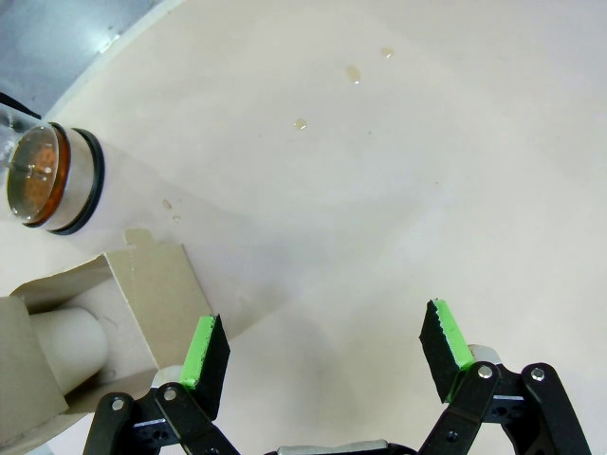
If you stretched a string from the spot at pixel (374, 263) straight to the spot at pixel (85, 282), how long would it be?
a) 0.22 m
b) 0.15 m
a
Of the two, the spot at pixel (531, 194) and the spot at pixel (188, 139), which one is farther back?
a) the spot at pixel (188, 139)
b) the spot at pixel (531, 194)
a
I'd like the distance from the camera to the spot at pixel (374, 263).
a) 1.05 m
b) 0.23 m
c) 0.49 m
b
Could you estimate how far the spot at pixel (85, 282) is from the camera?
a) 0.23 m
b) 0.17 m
a
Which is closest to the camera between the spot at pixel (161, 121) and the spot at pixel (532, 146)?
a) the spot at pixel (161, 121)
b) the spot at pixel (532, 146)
b
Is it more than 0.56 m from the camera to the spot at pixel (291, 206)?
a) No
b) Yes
a
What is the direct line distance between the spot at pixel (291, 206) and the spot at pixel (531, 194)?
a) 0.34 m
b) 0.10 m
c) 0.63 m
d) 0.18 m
d
